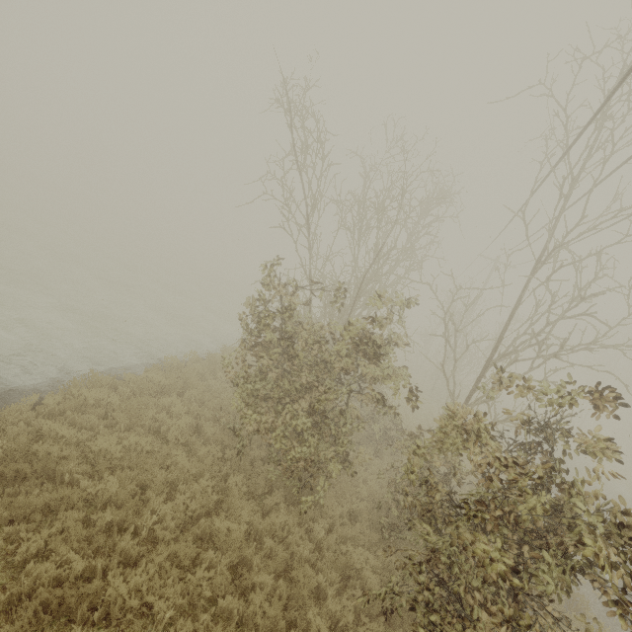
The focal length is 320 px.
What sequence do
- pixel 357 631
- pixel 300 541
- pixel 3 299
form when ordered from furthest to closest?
pixel 3 299, pixel 300 541, pixel 357 631

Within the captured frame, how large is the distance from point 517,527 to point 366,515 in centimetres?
494

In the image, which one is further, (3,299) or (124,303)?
(124,303)

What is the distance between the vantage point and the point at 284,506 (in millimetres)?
7766

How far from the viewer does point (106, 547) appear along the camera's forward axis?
5.48 meters

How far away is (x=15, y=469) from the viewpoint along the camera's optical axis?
5.57 meters

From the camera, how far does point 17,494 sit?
5.64 m

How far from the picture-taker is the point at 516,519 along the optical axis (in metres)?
3.72

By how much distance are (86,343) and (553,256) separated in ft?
53.4

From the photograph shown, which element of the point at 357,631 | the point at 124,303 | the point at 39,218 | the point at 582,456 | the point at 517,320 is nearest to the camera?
the point at 357,631

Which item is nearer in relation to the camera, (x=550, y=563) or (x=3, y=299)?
(x=550, y=563)

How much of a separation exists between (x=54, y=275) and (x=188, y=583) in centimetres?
2003

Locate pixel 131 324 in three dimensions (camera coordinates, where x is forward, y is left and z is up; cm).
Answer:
(1623, 946, -43)

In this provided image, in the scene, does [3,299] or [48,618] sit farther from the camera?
[3,299]

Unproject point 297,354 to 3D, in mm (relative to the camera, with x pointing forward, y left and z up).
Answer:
(7172, 415, -863)

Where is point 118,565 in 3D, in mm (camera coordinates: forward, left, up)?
(5262, 3280, -4152)

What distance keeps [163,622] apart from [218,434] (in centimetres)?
452

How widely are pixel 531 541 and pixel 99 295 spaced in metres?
21.4

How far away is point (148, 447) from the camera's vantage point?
7.43 metres

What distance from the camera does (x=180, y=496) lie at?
6.50 metres

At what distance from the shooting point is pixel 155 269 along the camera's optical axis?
30844mm

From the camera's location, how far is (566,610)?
27.4 feet
